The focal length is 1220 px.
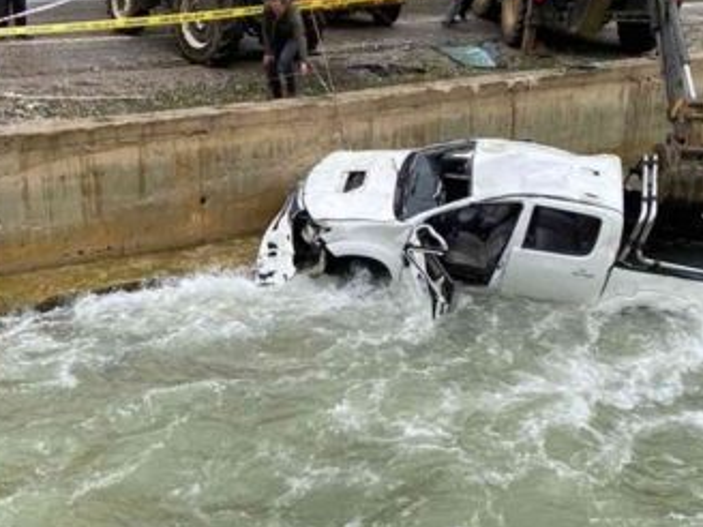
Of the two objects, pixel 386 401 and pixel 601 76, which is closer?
pixel 386 401

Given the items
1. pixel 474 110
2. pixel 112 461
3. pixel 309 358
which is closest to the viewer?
pixel 112 461

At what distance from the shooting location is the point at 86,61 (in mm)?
14039

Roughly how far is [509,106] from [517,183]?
13.4 ft

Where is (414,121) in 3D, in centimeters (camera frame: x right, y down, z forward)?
(69, -156, 1342)

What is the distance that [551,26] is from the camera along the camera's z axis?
51.3 ft

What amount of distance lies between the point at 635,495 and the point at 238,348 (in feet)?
11.0

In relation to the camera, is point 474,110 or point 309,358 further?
point 474,110

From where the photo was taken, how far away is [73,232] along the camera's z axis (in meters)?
11.4

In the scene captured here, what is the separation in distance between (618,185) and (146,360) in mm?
4189

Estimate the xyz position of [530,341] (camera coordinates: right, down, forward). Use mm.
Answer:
(1474, 645, 10299)

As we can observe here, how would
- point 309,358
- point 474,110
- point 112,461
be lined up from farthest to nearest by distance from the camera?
point 474,110 > point 309,358 > point 112,461

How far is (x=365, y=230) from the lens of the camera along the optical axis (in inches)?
406

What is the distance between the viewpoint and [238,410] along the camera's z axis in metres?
9.17

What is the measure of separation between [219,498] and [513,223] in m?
3.52

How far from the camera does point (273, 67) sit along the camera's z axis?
1270cm

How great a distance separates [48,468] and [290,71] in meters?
5.82

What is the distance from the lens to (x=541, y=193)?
10.1m

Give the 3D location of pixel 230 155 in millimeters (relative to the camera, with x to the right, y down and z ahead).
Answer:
(-1214, -1086, 12147)

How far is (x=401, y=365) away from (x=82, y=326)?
277 cm

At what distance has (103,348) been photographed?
394 inches

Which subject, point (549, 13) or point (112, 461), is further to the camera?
point (549, 13)

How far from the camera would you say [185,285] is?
1120cm
